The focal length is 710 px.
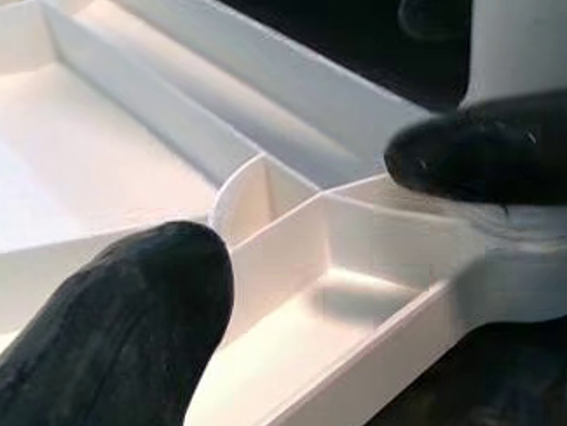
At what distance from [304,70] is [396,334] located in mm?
122

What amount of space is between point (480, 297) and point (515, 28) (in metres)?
0.079

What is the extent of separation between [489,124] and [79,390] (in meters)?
0.126

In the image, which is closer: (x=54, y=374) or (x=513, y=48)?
(x=54, y=374)

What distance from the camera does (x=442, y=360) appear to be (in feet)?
0.690

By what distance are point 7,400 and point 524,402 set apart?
0.547ft

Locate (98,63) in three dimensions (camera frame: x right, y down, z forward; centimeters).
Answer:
(-8.0, -6.5, 32.1)

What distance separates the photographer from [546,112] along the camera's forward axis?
6.32 inches

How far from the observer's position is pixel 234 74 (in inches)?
12.18

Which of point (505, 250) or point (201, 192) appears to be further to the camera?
point (201, 192)

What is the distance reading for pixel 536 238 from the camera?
0.188 m

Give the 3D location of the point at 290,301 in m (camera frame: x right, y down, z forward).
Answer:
(0.003, 0.027, 0.213)

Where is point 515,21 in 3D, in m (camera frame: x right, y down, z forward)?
(0.056, -0.047, 0.165)

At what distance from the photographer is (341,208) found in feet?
0.678

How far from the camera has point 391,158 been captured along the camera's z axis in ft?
0.624

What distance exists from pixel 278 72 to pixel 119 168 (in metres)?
0.071

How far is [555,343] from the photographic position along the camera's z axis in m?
0.208

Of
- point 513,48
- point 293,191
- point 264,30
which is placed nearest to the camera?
point 513,48

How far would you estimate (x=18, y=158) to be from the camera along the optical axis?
0.966 ft

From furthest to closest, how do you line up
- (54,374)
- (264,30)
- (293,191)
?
1. (264,30)
2. (293,191)
3. (54,374)

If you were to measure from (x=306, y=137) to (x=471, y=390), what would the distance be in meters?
0.117

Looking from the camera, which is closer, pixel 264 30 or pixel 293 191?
pixel 293 191

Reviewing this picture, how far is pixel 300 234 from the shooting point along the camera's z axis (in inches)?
8.20
